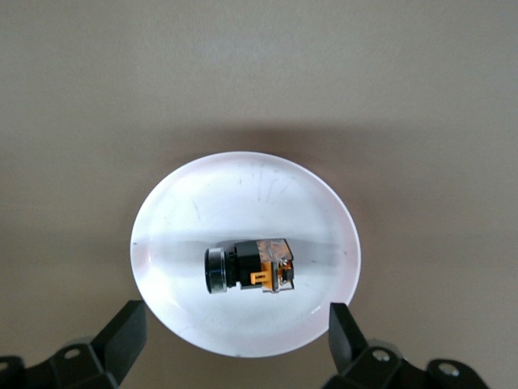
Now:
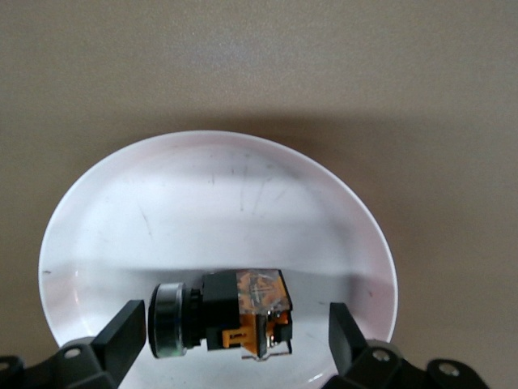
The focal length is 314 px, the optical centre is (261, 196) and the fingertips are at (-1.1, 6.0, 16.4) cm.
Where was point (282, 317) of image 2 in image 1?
[287, 265]
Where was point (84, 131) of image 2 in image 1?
[156, 152]
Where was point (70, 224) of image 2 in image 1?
[149, 212]
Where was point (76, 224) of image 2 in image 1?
[151, 213]
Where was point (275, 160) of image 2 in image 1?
[280, 167]
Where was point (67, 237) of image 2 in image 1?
[146, 221]
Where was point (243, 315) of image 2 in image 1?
[263, 264]
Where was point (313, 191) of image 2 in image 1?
[305, 186]
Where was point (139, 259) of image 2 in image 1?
[191, 234]
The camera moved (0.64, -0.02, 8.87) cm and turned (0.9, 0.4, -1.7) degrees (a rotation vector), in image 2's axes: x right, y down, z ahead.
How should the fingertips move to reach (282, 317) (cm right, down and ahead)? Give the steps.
Match in image 1: (287, 265)
Lens distortion: small
Without the rotation = (287, 265) rotated by (-0.9, -0.4, 1.7) degrees = (283, 271)
Shift in y = 271 − 317 = -46 px
Pixels from centre = 271 − 196 = 75 px
Depth = (focal length × move down − pixels from centre × move ahead) ÷ shift = (314 × (-0.02) − 75 × 8.87) ÷ (-46) = (-6.28 − 665.25) ÷ (-46) = -671.53 ÷ (-46) = 14.6 cm
Right of the camera = (x − centre x) × depth ÷ focal length = (282 − 261) × 14.6 ÷ 314 = 1.0 cm
Down from the camera = (y − centre y) × depth ÷ focal length = (317 − 196) × 14.6 ÷ 314 = 5.6 cm
Offset = (right, down, depth) − fingertips = (1.0, 5.6, 14.6) − (-1.1, 6.0, 16.4) = (2.1, -0.4, -1.8) cm
Between the fingers? maybe
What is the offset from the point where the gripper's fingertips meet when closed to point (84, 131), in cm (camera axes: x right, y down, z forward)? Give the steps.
Match in image 1: (156, 152)
Lens distortion: small
Without the rotation = (156, 152) rotated by (-0.9, -0.4, 1.7) degrees = (155, 154)
Shift in x = 155 − 84 = 71 px
Pixels from centre = 155 − 261 = -106 px
Depth = (focal length × move right − pixels from centre × move ahead) ÷ shift = (314 × 0.64 − (-106) × 8.87) ÷ 71 = (200.96 − (-940.22)) ÷ 71 = 1141.18 ÷ 71 = 16.1 cm
Right of the camera = (x − centre x) × depth ÷ focal length = (84 − 261) × 16.1 ÷ 314 = -9.1 cm
Down from the camera = (y − centre y) × depth ÷ focal length = (131 − 196) × 16.1 ÷ 314 = -3.3 cm
Offset = (right, down, depth) − fingertips = (-9.1, -3.3, 16.1) − (-1.1, 6.0, 16.4) = (-8.0, -9.3, -0.3) cm
Between the fingers? no
